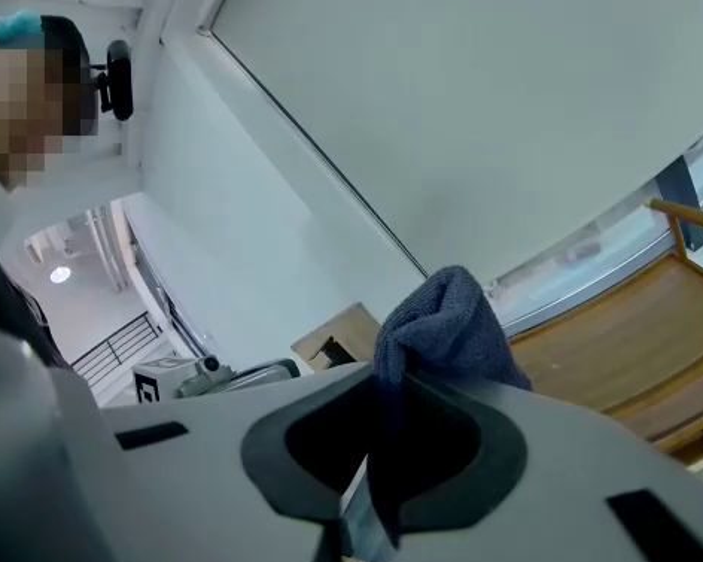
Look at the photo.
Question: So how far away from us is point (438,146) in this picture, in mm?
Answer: 541 millimeters

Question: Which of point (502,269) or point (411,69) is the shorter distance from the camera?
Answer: point (411,69)

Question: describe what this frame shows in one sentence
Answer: A wrist camera view of a dark gripper holding a blue-grey cloth in a white-walled room, with wooden furniture on the right and a person with a blurred face at the upper left.

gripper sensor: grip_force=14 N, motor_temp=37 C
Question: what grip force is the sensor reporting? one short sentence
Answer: The grip force is 14 N.

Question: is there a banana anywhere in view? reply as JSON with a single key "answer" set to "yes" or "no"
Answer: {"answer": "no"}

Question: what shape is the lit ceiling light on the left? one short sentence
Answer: It looks round.

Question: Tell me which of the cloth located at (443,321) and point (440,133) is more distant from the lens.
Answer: point (440,133)

